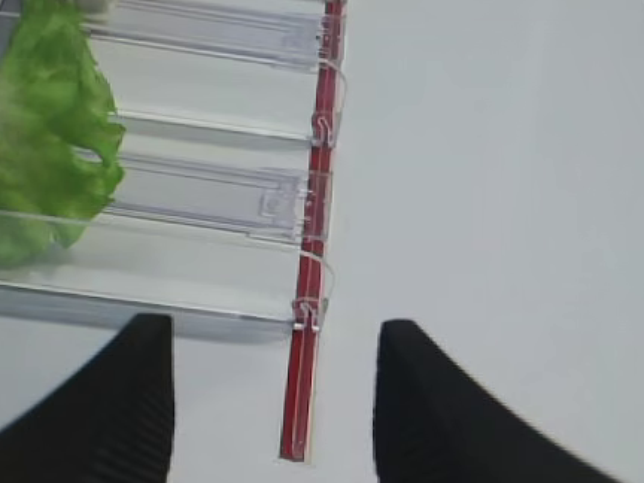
Question: I wonder if point (447, 266) is further away from the camera than point (76, 155). Answer yes or no.
Answer: Yes.

Question: Which one is closer up, point (276, 175) or point (154, 406)?
Answer: point (154, 406)

Question: Point to a red strip, then give the depth in mm. (Use "skip" if it's out of view.)
Answer: (309, 362), 308 millimeters

